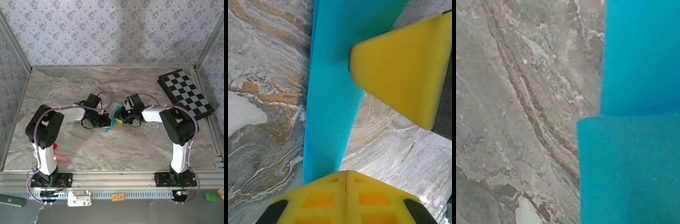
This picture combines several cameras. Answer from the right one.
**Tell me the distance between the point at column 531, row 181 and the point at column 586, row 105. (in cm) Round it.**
4cm.

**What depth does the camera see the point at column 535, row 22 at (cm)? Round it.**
11cm.

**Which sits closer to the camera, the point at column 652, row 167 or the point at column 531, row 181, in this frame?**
The point at column 652, row 167.

